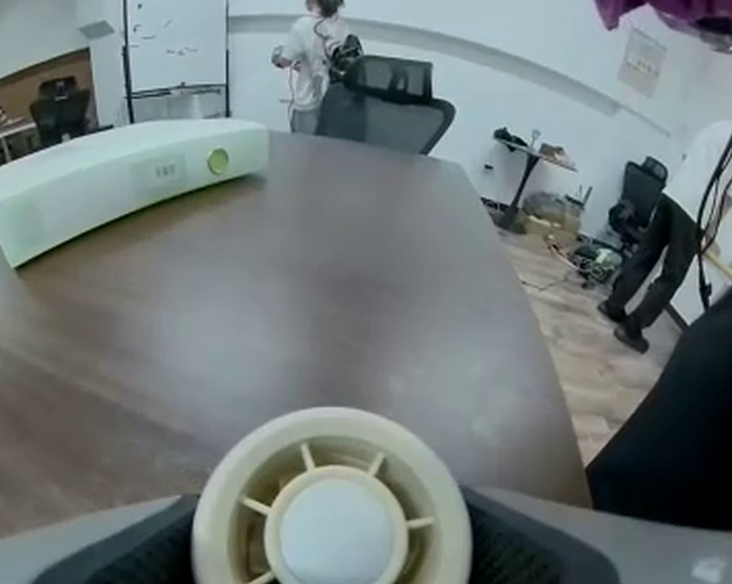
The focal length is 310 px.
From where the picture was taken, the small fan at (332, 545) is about 2.9 inches away.
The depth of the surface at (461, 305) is 9.1 inches.
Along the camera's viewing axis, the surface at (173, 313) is 6.6 inches out.
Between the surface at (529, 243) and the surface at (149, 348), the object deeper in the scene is the surface at (529, 243).
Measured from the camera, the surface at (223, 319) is 6.7 inches away.
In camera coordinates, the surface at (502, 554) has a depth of 2.9 inches.
